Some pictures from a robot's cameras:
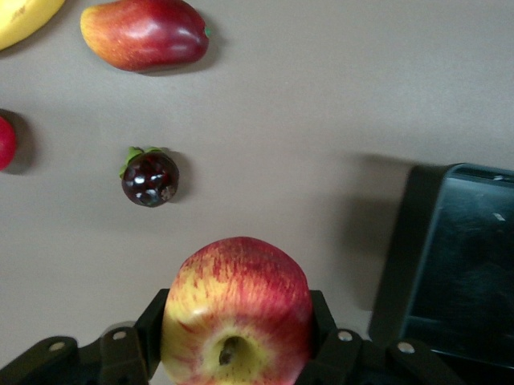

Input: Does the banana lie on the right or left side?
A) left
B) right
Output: A) left
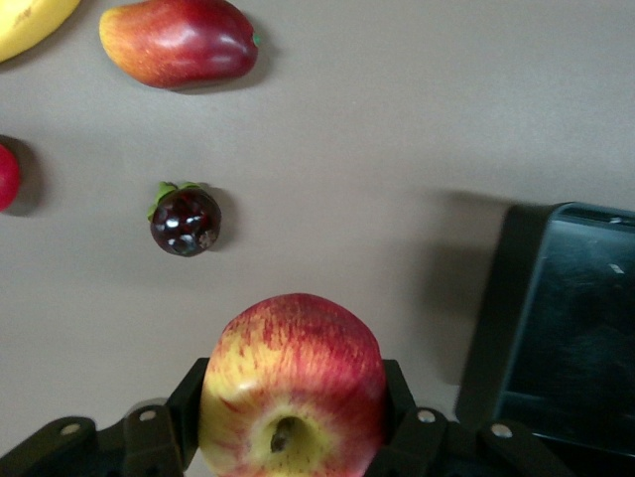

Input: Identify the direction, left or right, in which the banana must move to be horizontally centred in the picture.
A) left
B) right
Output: B) right
